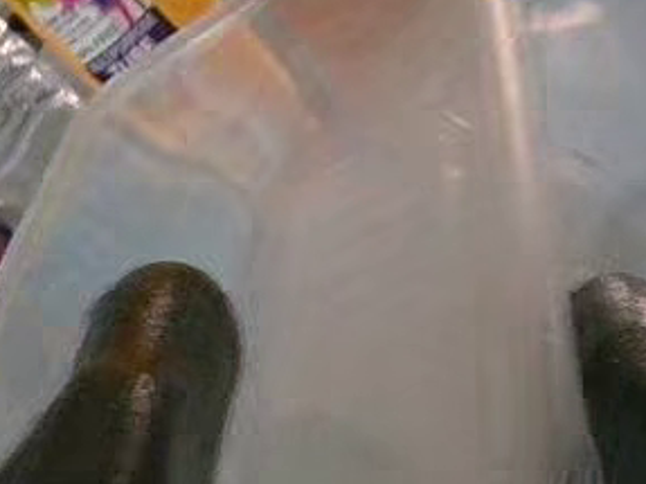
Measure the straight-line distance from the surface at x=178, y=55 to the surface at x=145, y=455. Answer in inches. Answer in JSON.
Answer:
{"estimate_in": 7.2}
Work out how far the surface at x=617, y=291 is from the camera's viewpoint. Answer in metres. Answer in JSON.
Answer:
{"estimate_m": 0.089}
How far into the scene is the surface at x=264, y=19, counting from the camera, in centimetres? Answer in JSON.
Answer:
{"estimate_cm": 22.9}
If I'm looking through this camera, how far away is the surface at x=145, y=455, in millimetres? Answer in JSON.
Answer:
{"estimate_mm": 68}
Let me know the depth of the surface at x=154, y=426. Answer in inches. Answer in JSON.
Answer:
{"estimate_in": 2.8}
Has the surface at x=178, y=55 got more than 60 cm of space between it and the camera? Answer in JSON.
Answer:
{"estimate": false}
